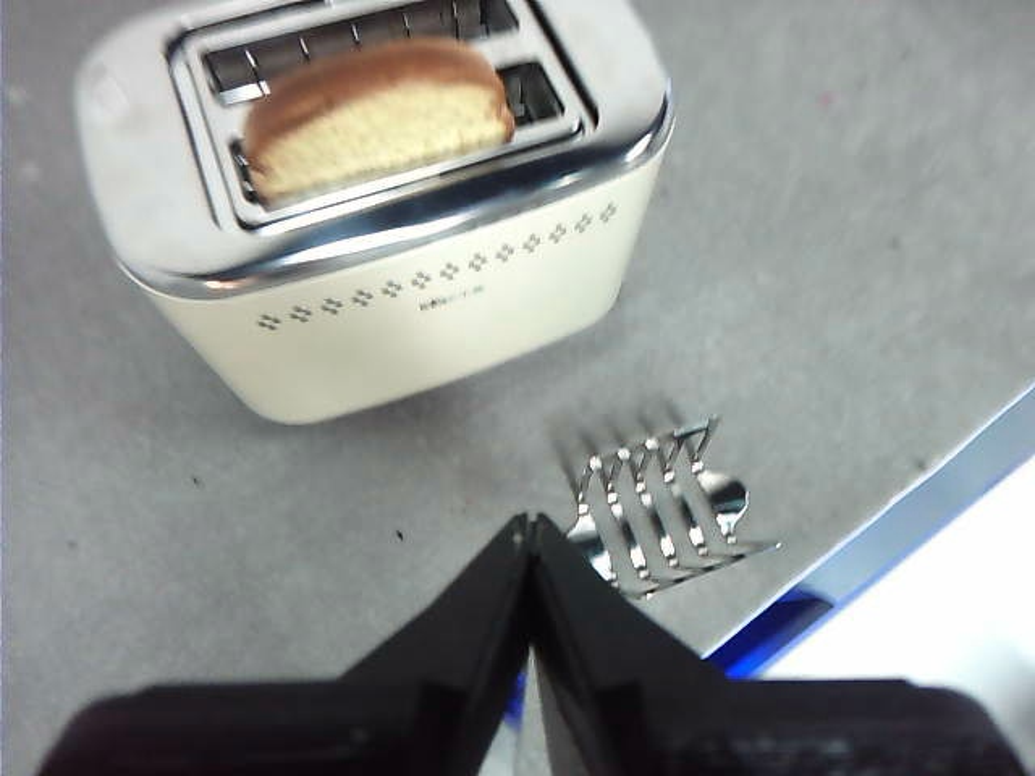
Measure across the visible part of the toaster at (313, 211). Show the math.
Physical size ≈ 23.4 cm
Edge pixels: (99, 211), (644, 211)
Size in pixels = 644 - 99 = 545 px
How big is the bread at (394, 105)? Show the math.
Physical size ≈ 9.8 cm
Edge pixels: (244, 145), (498, 79)
Size in pixels = sqrt((498 - 244)^2 + (145 - 79)^2) = 262 px
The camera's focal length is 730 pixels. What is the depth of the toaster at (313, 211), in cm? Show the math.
Depth = focal length * physical size / size in pixels = 730 * 23.4 / 545 = 31.3 cm
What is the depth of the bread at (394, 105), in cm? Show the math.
Depth = focal length * physical size / size in pixels = 730 * 9.8 / 262 = 27.3 cm
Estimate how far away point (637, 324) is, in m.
0.483
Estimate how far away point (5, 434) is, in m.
0.435
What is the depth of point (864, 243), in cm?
51.6
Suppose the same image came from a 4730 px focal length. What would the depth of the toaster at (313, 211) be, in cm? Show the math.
Depth = focal length * physical size / size in pixels = 4730 * 23.4 / 545 = 203.1 cm
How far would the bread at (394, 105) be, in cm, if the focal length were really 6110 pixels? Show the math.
Depth = focal length * physical size / size in pixels = 6110 * 9.8 / 262 = 228.5 cm
